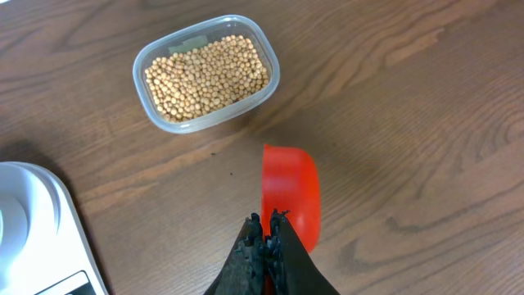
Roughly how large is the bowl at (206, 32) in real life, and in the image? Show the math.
True size ≈ 15.9 cm
Opposite edges: (140, 100), (271, 48)
Size in the image = √((271 - 140)² + (100 - 48)²) = 141 px
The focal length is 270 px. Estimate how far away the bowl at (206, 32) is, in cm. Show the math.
Depth = focal length × true size / size in the image = 270 × 15.9 / 141 = 30.4 cm
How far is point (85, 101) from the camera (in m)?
0.362
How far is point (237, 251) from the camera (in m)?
0.076
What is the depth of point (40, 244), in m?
0.285
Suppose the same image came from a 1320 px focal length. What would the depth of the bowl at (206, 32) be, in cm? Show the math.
Depth = focal length × true size / size in the image = 1320 × 15.9 / 141 = 148.9 cm
